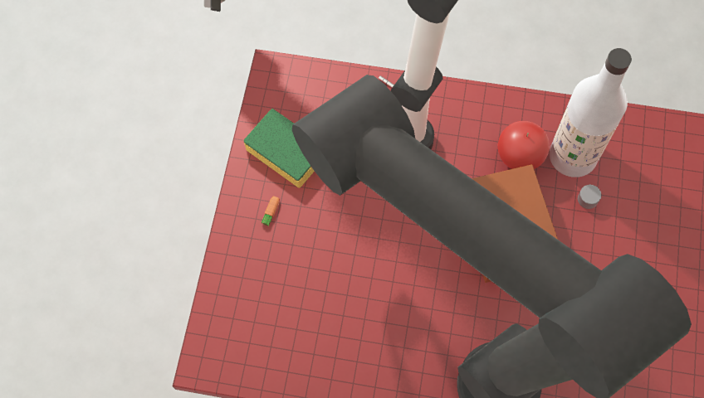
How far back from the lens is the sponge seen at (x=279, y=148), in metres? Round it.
1.5 metres.
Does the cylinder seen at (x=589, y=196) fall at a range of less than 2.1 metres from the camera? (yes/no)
Yes.
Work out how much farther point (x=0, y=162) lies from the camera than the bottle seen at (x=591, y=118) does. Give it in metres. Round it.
1.0 metres.
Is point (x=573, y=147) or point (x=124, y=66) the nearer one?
Point (x=573, y=147).
